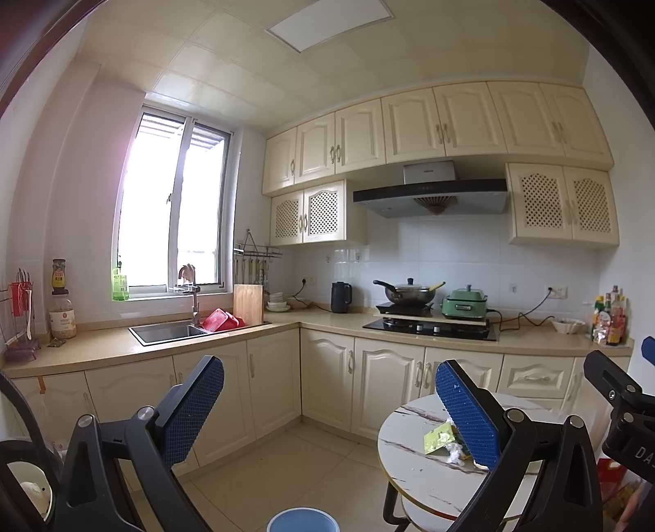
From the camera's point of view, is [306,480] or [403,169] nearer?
[306,480]

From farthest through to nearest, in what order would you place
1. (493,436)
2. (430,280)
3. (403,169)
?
(430,280) > (403,169) > (493,436)

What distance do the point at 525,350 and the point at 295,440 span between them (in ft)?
4.823

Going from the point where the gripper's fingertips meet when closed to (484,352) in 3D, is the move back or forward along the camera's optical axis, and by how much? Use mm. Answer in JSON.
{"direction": "forward", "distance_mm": 915}

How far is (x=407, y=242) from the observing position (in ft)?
6.088

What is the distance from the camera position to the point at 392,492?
1.333 feet

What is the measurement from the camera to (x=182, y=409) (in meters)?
0.078

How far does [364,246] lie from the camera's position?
203.7cm

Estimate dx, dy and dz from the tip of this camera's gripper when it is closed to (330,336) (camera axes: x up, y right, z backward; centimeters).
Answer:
(-26.5, 0.4, -142.2)

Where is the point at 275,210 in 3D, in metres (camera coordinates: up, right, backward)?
(0.677, -0.484, -2.198)

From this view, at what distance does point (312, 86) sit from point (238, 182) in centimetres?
98.3

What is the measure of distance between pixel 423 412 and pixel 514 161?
1.354 meters

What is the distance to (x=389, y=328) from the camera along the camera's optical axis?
4.833ft

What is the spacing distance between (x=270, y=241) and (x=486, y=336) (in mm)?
1832

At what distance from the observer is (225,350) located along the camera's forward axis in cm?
121.7

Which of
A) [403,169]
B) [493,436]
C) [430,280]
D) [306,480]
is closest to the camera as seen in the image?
[493,436]

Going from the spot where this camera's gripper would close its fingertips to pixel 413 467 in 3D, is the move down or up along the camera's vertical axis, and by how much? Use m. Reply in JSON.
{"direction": "down", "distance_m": 0.357}

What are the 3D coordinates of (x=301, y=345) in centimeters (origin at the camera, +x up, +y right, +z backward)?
(-38.8, -18.5, -168.4)

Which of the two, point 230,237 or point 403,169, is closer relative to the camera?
point 403,169

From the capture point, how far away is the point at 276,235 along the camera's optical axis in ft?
7.196

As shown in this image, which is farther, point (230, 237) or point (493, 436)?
point (230, 237)

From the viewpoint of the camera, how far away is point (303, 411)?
1.720m

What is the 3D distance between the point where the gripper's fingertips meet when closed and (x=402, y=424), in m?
0.634

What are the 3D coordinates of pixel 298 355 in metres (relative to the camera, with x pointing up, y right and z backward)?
(-0.453, -0.207, -1.672)

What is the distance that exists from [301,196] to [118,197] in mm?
1432

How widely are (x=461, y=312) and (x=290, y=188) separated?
157.7 cm

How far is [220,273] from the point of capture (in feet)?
6.434
